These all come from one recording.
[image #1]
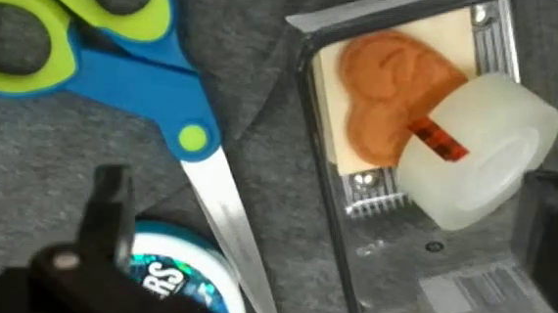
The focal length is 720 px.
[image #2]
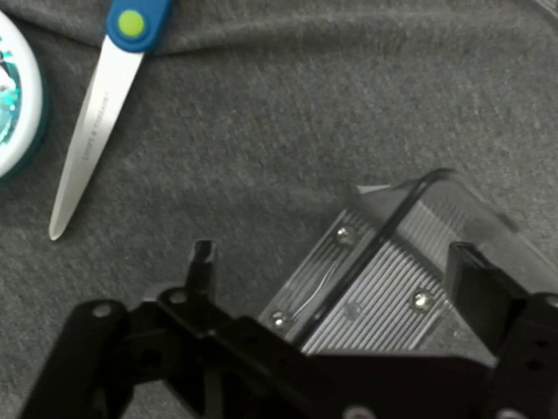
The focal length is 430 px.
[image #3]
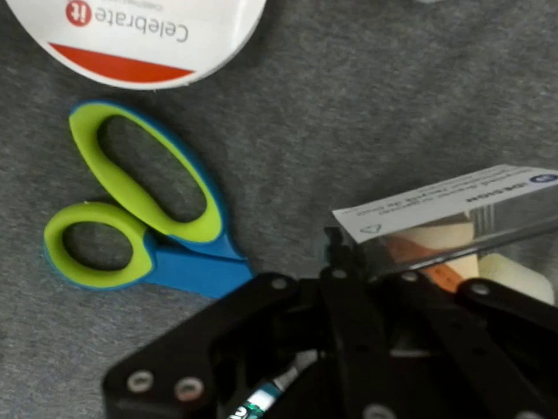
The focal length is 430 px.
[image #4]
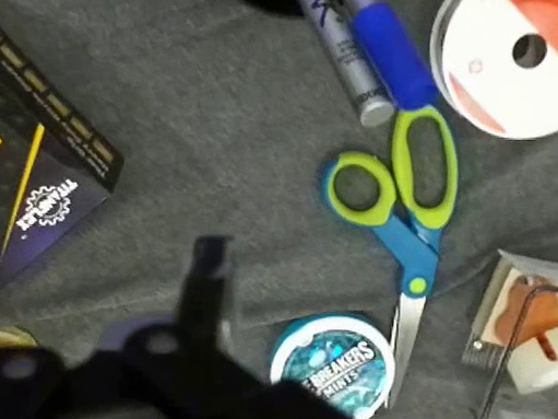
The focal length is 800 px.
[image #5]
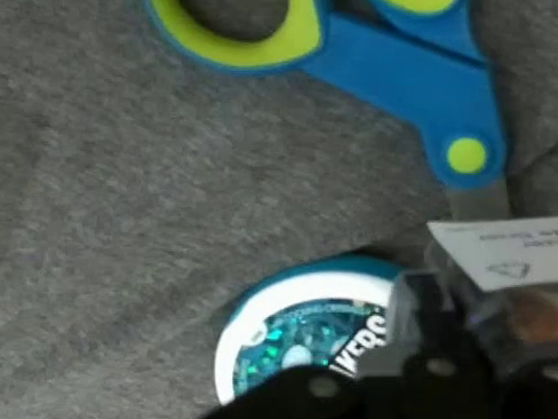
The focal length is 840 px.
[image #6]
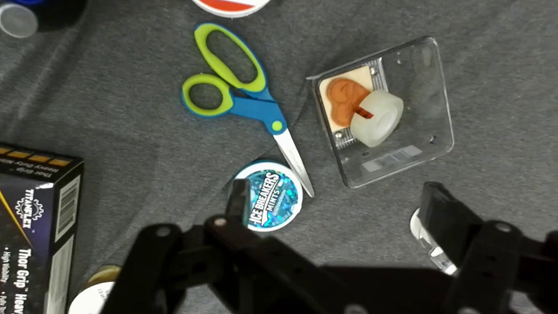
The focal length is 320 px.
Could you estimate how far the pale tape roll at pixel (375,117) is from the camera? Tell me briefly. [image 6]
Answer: Somewhere near 0.299 metres.
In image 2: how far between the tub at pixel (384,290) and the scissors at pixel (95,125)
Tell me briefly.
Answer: roughly 0.148 metres
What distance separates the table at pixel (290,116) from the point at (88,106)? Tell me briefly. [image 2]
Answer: ~0.088 metres
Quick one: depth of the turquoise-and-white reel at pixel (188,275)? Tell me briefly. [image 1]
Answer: Roughly 0.271 metres from the viewpoint.
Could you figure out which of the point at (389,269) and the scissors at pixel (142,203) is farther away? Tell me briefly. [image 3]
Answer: The scissors at pixel (142,203) are the more distant one.
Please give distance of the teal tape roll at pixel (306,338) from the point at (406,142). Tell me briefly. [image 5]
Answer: I get 0.063 metres.
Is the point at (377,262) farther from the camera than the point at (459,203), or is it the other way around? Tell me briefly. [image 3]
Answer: The point at (459,203) lies farther out.
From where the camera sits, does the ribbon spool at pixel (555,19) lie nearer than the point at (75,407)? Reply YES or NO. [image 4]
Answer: NO
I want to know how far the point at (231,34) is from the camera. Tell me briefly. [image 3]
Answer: Close to 0.159 metres.
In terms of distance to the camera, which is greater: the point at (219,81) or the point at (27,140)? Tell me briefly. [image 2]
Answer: The farther one is the point at (219,81).
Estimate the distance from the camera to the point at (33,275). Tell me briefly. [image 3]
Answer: About 0.206 metres.
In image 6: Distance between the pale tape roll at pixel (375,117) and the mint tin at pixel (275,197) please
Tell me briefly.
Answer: Somewhere around 0.128 metres.
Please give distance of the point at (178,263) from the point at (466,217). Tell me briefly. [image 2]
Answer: 0.142 metres or so.
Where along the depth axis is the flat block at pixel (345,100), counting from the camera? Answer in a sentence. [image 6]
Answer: The camera is 0.307 metres from the flat block at pixel (345,100).
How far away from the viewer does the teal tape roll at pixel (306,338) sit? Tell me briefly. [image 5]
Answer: I'd say 0.243 metres.
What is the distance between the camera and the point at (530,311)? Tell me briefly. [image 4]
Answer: Its depth is about 0.491 metres.
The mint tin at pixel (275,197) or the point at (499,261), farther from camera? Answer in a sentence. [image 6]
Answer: The mint tin at pixel (275,197) is the more distant one.
